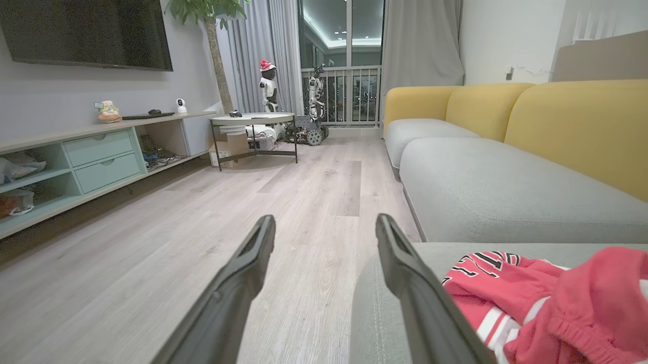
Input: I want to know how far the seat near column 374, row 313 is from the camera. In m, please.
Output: 0.377 m
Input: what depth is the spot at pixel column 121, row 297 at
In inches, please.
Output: 34.7 in
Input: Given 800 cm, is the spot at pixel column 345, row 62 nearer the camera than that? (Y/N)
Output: Y
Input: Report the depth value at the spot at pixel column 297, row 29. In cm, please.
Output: 353.8 cm
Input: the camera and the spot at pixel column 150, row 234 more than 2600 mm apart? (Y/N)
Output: N
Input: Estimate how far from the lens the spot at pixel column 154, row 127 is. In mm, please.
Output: 2123 mm
